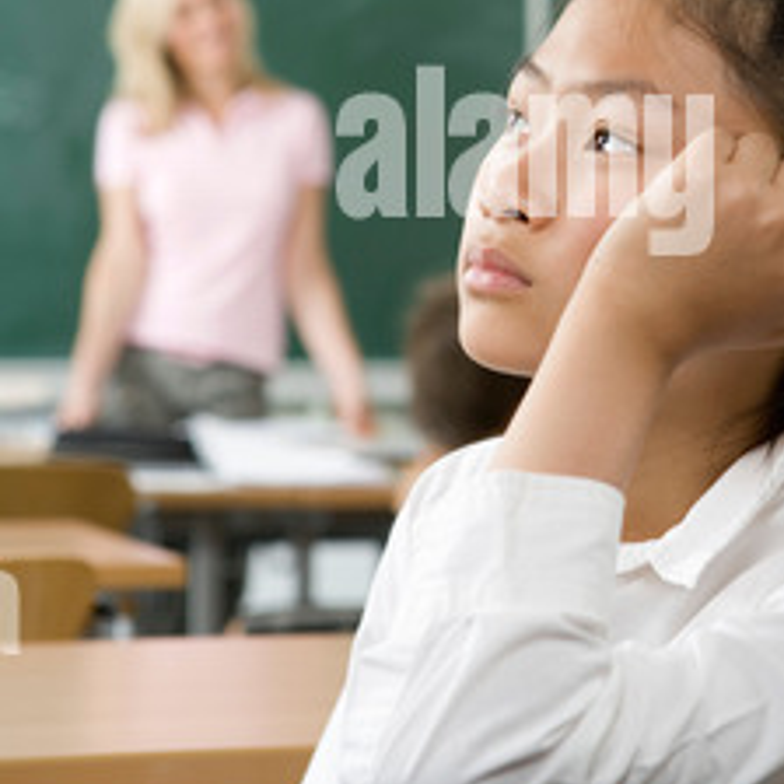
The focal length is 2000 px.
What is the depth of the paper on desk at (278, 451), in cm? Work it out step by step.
Endpoints: (199, 460), (379, 460)
Real span ≈ 29.9 cm
Apparent span = 379 - 199 = 180 px
Distance = focal length * real span / apparent span = 2000 * 29.9 / 180 = 332.2 cm
